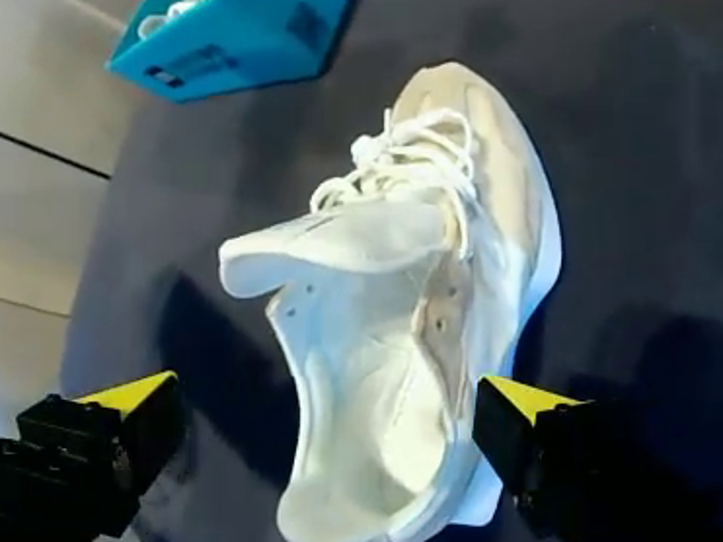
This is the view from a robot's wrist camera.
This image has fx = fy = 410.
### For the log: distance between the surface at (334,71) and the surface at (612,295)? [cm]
32 cm

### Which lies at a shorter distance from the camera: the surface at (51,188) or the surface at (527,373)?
the surface at (527,373)

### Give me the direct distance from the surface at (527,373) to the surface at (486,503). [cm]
8 cm

